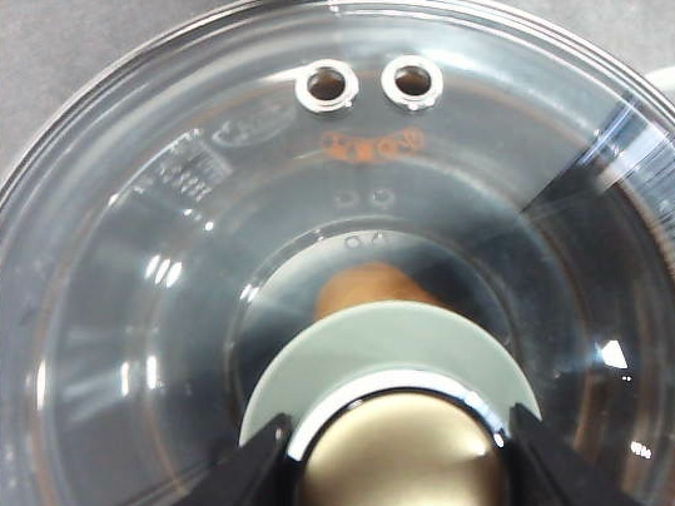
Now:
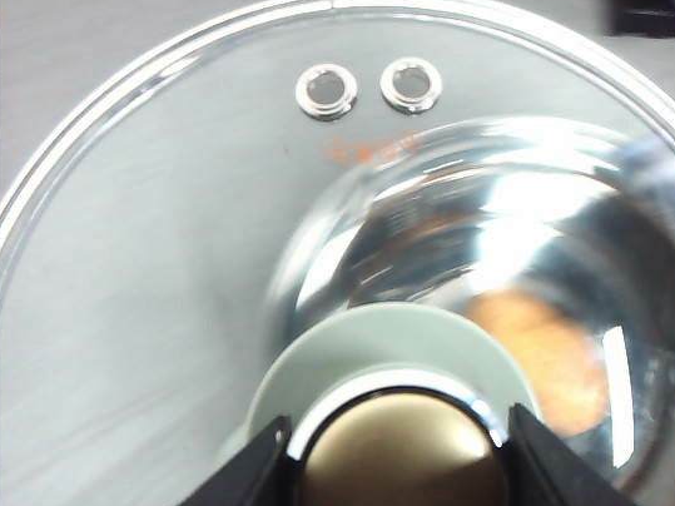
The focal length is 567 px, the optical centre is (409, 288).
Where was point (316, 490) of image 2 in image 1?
moved
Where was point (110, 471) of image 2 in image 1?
out of view
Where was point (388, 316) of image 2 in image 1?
moved
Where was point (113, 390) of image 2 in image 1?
out of view
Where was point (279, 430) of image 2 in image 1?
on the gripper
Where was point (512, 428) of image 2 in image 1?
on the gripper
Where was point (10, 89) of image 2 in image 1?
out of view
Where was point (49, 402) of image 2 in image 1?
out of view
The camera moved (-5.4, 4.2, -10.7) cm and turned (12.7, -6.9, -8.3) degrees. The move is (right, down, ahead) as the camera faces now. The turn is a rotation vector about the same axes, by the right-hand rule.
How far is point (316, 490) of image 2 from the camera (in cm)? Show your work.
Match in image 1: it moved, so can't triangulate
Estimated depth ≈ 10.2 cm
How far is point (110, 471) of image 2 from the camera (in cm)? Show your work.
Match in image 1: out of view, so can't triangulate
Estimated depth ≈ 39.2 cm
